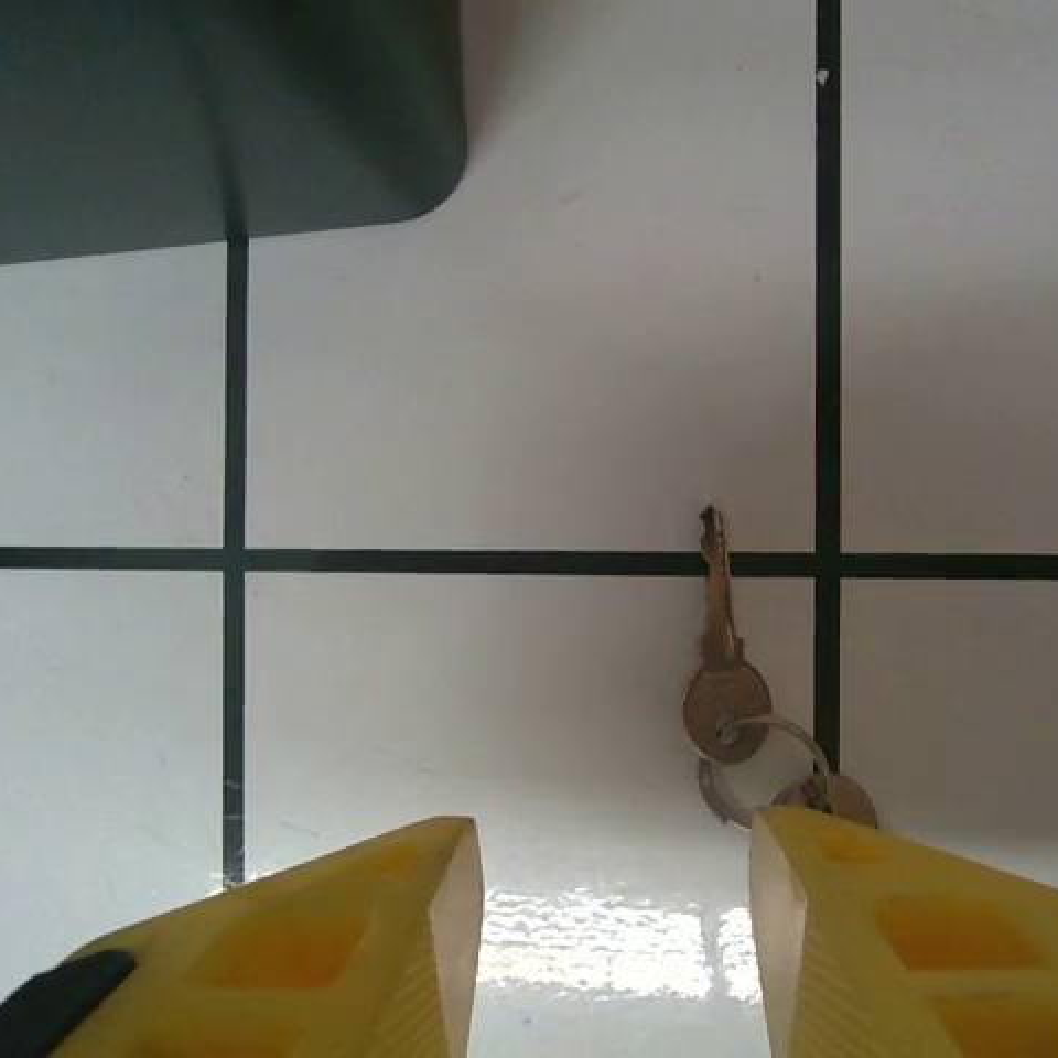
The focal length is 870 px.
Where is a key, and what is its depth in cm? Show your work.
Pixel: (728, 688)
Edge pixels: (727, 543), (727, 763)
Span in pixels = 763 - 543 = 220 px
Actual span ~ 3.5 cm
Depth = focal length * actual span / span in pixels = 870 * 3.5 / 220 = 13.8 cm
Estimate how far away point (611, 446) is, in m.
0.14
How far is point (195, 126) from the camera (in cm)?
10.9
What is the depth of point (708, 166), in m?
0.14
